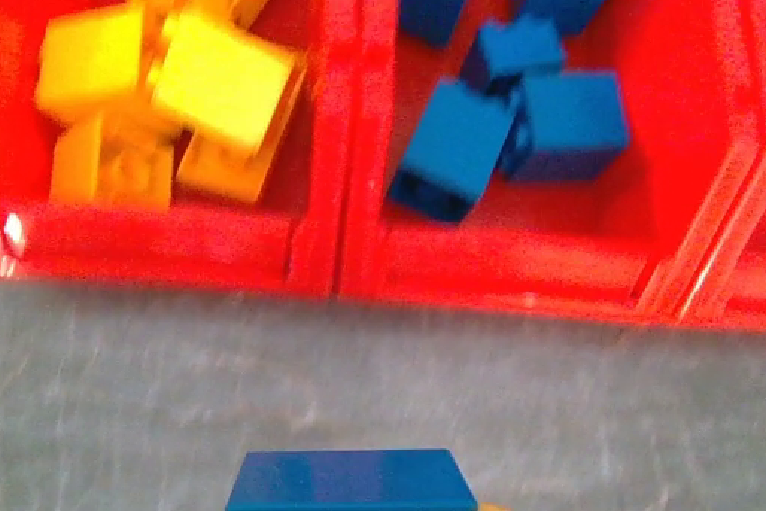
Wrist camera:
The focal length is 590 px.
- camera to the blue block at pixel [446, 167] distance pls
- about 8.2 in
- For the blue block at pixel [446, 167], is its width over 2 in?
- no
